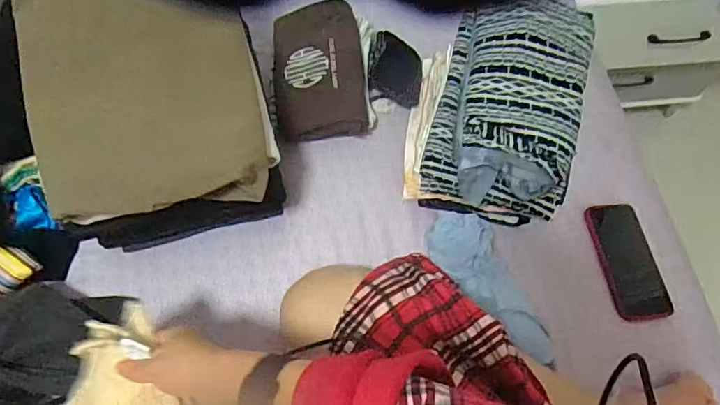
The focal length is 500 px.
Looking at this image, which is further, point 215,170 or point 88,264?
point 88,264

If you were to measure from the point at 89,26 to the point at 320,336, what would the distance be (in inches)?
17.21

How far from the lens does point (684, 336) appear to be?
0.645 metres

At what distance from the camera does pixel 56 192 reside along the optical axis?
0.504 m

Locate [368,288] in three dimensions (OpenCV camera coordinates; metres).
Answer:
(0.009, 0.093, 0.546)

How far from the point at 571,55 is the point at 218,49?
0.421 m

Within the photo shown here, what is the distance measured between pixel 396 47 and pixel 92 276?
0.538 m

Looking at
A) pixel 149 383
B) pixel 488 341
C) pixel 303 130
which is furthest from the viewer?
pixel 303 130

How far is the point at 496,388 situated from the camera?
0.498m

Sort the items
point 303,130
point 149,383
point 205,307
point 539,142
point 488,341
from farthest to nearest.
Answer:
1. point 303,130
2. point 205,307
3. point 539,142
4. point 488,341
5. point 149,383

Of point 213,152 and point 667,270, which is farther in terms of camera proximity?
point 667,270

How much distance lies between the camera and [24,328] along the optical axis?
603 mm

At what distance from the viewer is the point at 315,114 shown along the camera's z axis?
2.402 ft

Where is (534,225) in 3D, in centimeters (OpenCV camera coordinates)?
(24.5, 3.2, 70.1)

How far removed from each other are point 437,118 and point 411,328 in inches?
11.11

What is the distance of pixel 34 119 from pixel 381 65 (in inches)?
18.30

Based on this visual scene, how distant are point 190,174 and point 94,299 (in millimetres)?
238

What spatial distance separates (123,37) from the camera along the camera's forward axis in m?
0.574

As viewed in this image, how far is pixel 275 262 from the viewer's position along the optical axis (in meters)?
0.665

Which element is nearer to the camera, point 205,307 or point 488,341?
point 488,341

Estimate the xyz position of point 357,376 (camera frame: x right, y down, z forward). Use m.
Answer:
(-0.002, 0.111, 0.322)

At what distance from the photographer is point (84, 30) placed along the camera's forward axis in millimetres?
570

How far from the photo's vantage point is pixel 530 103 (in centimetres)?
59.0
